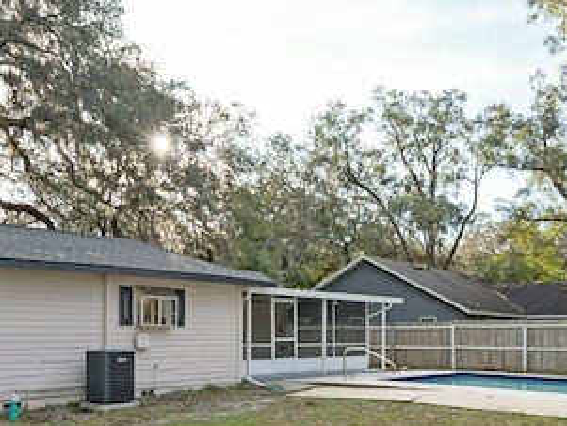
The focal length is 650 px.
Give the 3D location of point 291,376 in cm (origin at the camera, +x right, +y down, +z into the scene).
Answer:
(20, 401, 1588)

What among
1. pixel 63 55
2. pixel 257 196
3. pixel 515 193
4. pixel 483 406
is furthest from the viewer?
pixel 515 193

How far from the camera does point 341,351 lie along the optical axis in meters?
18.3

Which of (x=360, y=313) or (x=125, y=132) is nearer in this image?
(x=125, y=132)

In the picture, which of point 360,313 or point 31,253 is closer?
point 31,253

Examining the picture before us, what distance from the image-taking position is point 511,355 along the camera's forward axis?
17104 mm

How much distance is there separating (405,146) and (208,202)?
1523 centimetres

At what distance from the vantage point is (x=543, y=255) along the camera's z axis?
35.2m

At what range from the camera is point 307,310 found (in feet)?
59.6

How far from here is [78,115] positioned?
16.0m

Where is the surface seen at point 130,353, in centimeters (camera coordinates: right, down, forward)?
(-235, 218, 1015)

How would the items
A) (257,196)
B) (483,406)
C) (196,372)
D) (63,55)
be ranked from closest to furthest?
(483,406)
(196,372)
(63,55)
(257,196)

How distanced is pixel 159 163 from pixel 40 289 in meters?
7.97

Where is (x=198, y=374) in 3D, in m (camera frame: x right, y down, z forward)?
(-1.57, 3.02, 12.18)

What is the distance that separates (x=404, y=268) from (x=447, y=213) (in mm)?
7771

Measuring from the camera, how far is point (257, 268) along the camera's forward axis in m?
24.1

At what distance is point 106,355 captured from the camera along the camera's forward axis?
32.3 ft

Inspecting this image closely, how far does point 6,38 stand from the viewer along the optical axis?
51.2 feet

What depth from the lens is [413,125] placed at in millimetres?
30637

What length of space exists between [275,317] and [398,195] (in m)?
15.6

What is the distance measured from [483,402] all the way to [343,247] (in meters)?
20.1

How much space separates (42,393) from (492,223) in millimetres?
28464

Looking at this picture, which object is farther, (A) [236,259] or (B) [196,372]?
(A) [236,259]
